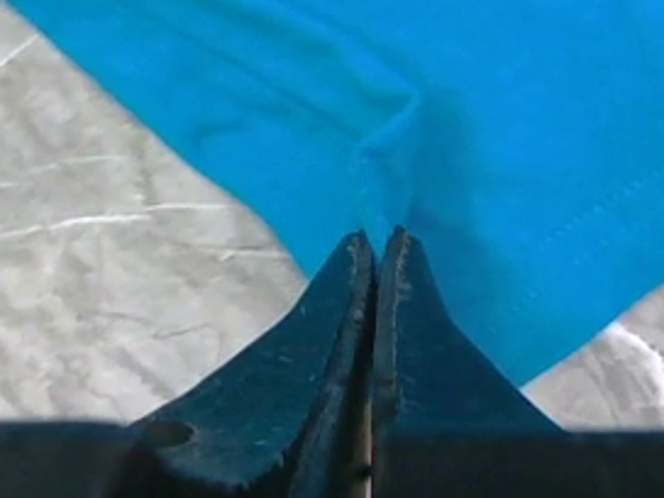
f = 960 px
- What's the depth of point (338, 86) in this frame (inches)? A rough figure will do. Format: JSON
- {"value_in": 7}
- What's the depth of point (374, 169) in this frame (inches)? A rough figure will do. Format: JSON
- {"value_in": 7}
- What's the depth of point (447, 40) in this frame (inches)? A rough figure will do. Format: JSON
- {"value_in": 7}
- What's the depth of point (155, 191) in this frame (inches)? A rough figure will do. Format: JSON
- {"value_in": 7}
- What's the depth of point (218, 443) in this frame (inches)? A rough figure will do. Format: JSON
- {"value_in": 3}
